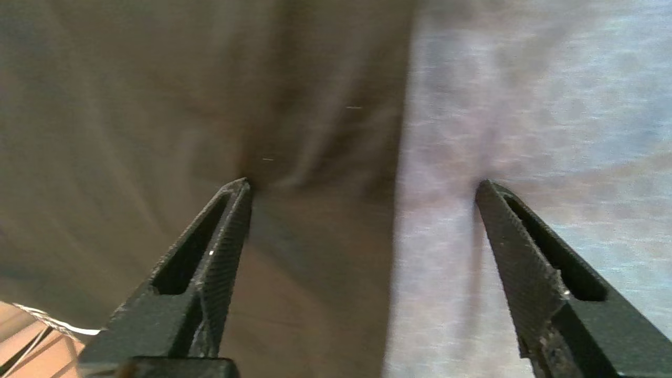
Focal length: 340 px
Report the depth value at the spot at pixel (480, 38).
Approximately 9.3 cm
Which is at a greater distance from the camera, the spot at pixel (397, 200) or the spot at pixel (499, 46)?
The spot at pixel (397, 200)
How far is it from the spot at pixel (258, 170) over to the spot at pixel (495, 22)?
Approximately 9.3 cm
